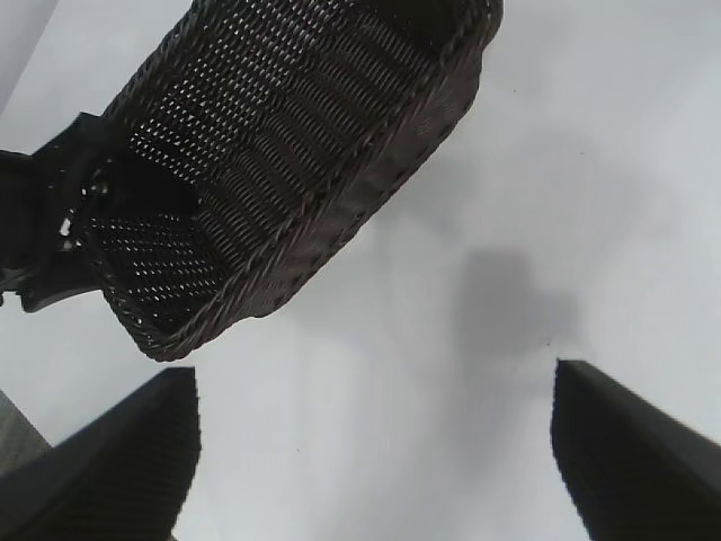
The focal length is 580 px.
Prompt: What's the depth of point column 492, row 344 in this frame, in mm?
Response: Maybe 334 mm.

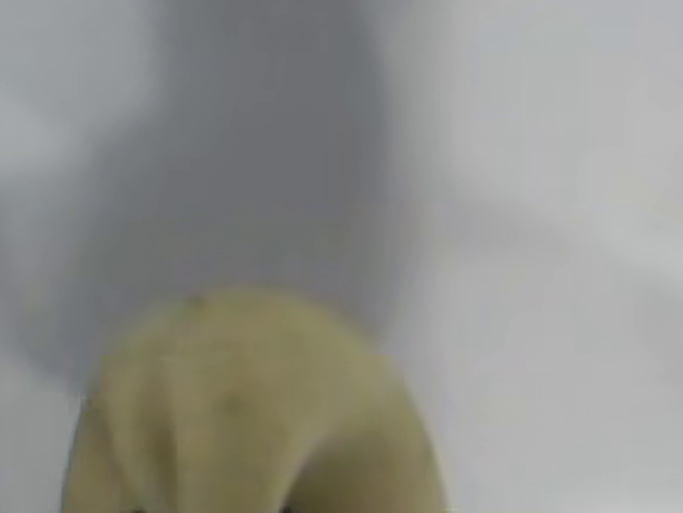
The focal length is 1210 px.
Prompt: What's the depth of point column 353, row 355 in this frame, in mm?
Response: Maybe 210 mm.

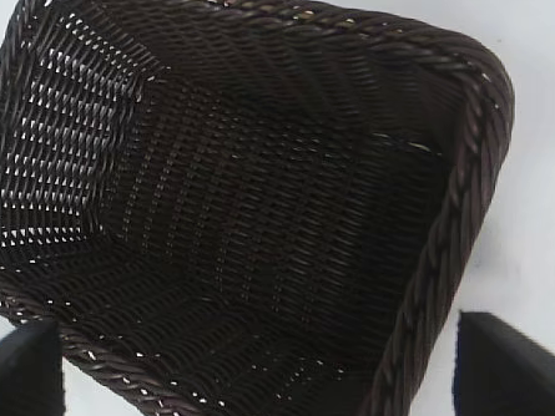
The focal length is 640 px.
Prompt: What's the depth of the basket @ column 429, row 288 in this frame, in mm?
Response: Maybe 217 mm.

